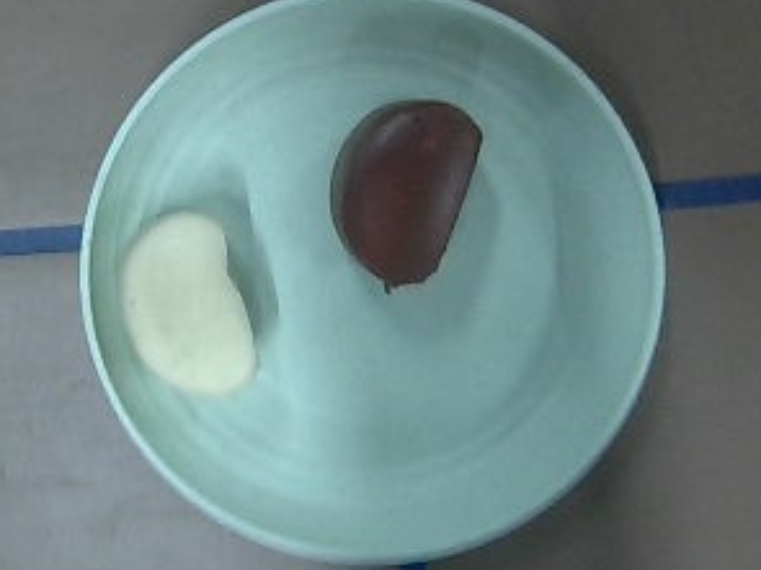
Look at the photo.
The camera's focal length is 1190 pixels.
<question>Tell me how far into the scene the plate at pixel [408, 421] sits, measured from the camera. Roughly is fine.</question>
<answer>Around 439 mm.</answer>
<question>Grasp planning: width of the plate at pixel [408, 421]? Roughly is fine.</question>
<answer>Looks like 199 mm.</answer>
